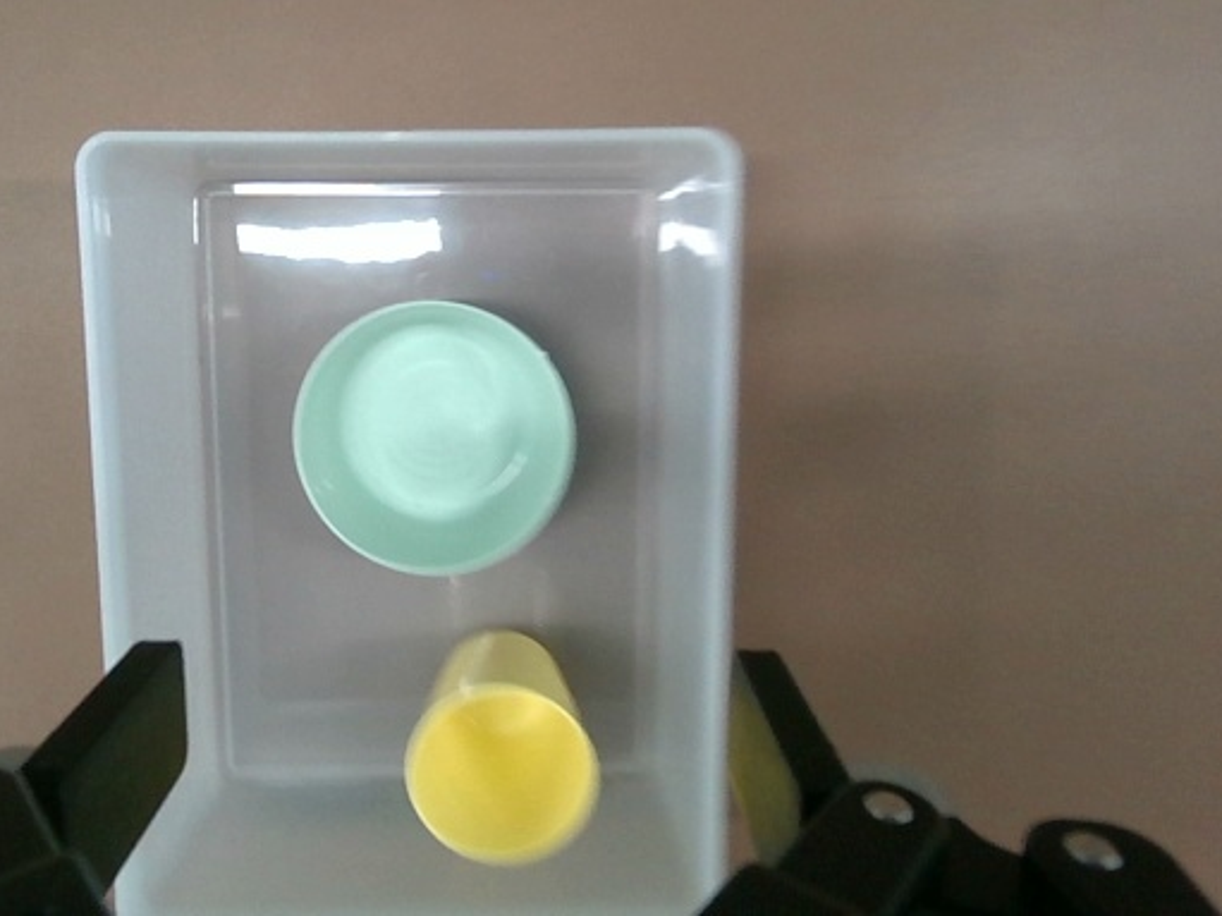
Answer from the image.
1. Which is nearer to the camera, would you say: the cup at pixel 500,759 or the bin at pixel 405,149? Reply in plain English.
Of the cup at pixel 500,759 and the bin at pixel 405,149, the camera is closer to the bin.
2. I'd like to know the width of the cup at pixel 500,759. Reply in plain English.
Measured across, the cup at pixel 500,759 comes to 7 centimetres.
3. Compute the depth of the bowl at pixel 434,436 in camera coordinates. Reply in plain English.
In camera coordinates, the bowl at pixel 434,436 has a depth of 45 centimetres.
